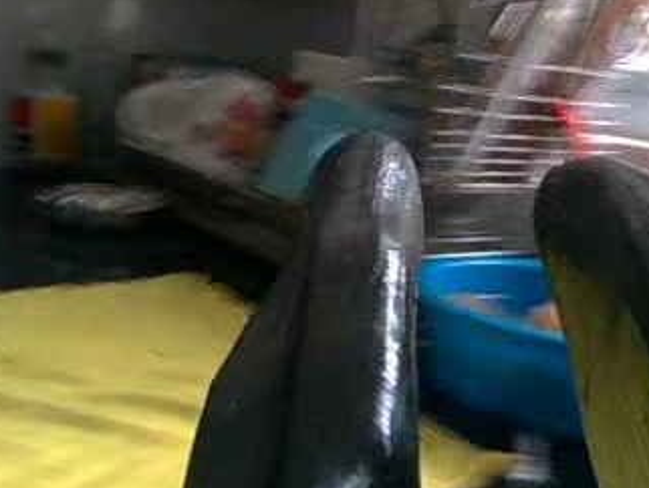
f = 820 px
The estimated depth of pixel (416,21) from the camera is 19.6in.
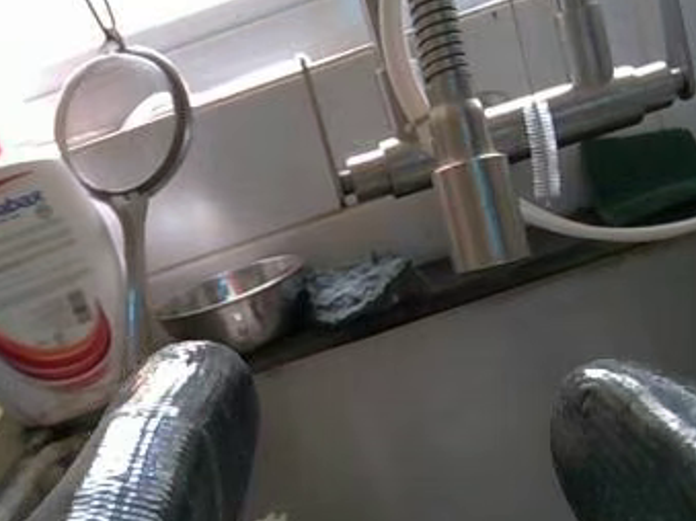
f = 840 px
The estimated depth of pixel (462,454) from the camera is 17.3in.
